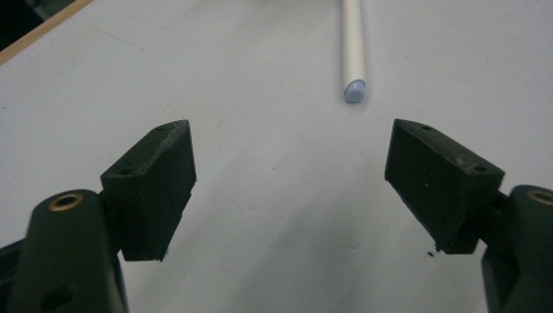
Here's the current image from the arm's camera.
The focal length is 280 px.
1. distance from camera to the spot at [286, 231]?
0.130 m.
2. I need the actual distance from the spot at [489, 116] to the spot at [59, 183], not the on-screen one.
0.250 m.
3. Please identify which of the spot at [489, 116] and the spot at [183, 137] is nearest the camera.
The spot at [183, 137].
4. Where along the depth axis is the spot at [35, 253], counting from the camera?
0.055 m.
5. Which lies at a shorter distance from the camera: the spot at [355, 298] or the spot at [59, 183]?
The spot at [355, 298].
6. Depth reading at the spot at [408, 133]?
0.094 m.
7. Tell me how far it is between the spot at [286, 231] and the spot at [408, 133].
0.068 m.
